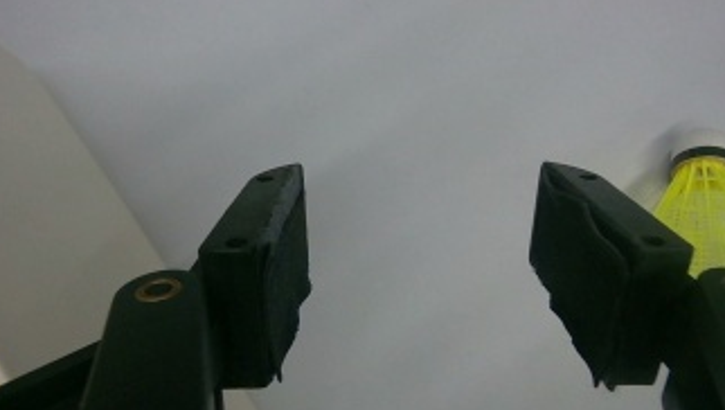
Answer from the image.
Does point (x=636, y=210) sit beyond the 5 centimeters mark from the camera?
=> Yes
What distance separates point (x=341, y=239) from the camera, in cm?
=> 23.1 centimeters
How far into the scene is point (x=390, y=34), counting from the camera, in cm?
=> 25.0 centimeters
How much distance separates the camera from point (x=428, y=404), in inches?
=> 8.7 inches
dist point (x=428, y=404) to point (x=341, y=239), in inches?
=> 3.4 inches
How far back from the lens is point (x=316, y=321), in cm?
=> 22.4 centimeters
